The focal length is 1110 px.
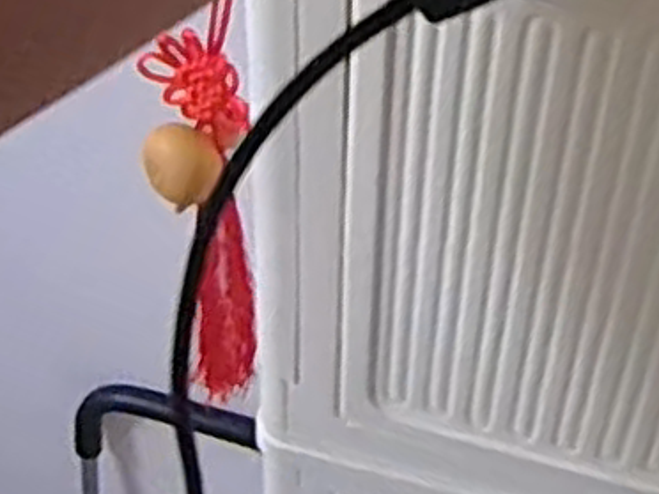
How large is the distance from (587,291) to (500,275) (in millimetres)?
26

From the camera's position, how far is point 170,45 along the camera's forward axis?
1.185 feet

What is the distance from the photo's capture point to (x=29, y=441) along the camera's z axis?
136.6 centimetres

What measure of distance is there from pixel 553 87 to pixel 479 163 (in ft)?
0.118

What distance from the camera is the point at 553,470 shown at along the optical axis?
403 mm

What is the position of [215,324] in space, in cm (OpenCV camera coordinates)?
(-4.5, 3.0, 43.9)

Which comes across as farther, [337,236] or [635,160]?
[337,236]

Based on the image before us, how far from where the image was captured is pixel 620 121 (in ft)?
0.980

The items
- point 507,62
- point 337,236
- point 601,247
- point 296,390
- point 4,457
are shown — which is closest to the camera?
point 507,62

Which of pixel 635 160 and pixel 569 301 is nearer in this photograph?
pixel 635 160

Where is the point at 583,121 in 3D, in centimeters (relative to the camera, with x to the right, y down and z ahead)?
(6.9, -3.4, 30.3)

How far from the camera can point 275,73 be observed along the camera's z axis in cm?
32.8

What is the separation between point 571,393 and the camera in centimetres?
37.5

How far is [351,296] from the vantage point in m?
0.379

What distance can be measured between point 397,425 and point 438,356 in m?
0.043

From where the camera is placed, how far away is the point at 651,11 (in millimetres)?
273

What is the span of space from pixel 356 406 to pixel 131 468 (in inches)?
25.12

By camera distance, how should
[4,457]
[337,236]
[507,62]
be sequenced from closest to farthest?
[507,62] → [337,236] → [4,457]

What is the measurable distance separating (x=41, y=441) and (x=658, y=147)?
3.909ft

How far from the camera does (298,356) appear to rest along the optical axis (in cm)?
40.9

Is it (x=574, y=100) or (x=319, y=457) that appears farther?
(x=319, y=457)

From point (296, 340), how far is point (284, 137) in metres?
0.091

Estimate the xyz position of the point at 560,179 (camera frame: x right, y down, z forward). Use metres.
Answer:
(0.065, -0.019, 0.318)
